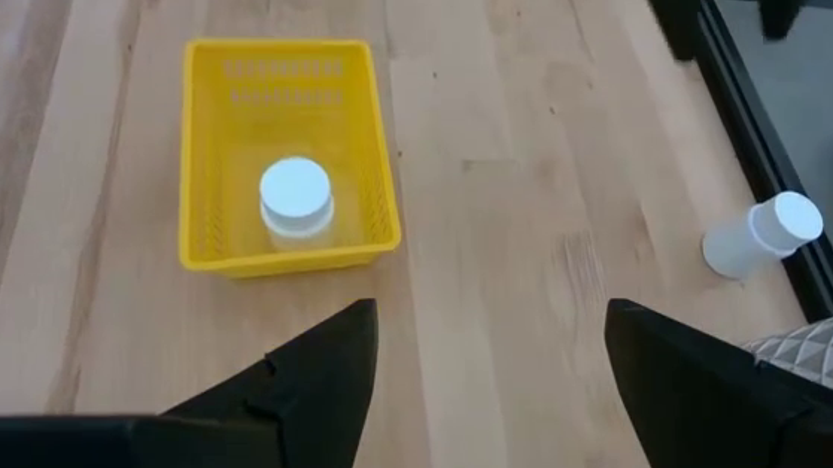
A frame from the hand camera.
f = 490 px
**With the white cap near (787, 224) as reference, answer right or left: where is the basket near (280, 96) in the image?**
left

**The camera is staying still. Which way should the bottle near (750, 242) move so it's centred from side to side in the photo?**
left

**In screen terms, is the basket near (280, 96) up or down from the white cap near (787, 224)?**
up

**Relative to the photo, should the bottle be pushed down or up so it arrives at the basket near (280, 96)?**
up

